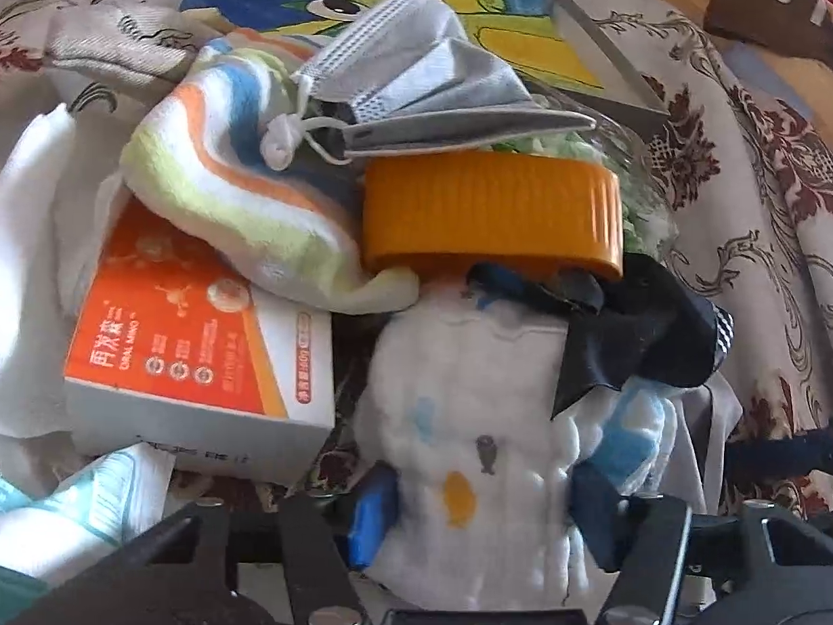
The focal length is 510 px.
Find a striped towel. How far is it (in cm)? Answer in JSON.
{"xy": [288, 228], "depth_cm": 13.7}
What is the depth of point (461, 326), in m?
0.162
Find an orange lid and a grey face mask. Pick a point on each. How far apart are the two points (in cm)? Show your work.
Orange lid: pixel (435, 213), depth: about 16.6 cm
Grey face mask: pixel (401, 84), depth: about 15.8 cm
Gap across the image: about 4.8 cm
Depth gap = 16.6 - 15.8 = 0.8 cm
Distance = sqrt(gap across the image^2 + depth gap^2) = sqrt(4.8^2 + 0.8^2) = 4.9 cm
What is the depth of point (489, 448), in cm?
14.7
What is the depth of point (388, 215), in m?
0.167
